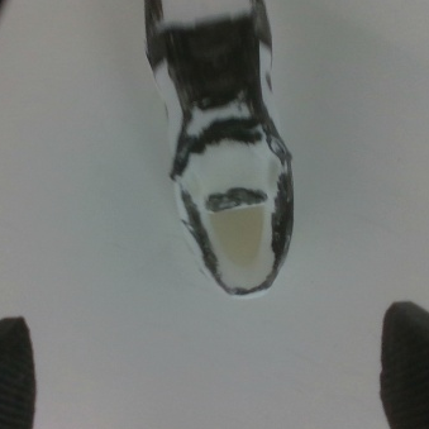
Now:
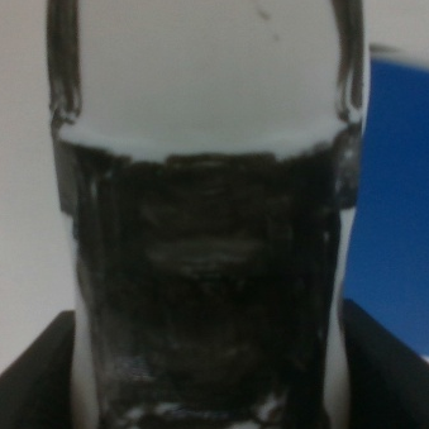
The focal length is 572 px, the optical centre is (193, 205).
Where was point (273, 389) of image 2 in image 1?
moved
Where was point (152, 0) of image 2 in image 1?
out of view
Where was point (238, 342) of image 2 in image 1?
moved
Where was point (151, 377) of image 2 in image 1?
moved
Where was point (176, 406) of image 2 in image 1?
moved
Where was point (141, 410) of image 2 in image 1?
moved
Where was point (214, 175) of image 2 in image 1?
moved
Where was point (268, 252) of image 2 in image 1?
moved
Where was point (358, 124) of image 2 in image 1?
out of view
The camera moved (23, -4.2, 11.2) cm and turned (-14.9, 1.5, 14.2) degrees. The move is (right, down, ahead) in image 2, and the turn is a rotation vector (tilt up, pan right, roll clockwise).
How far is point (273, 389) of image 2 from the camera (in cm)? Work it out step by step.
In image 1: it moved, so can't triangulate
Depth ≈ 7.6 cm
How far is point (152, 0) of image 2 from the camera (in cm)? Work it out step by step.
In image 1: out of view, so can't triangulate
Depth ≈ 7.2 cm
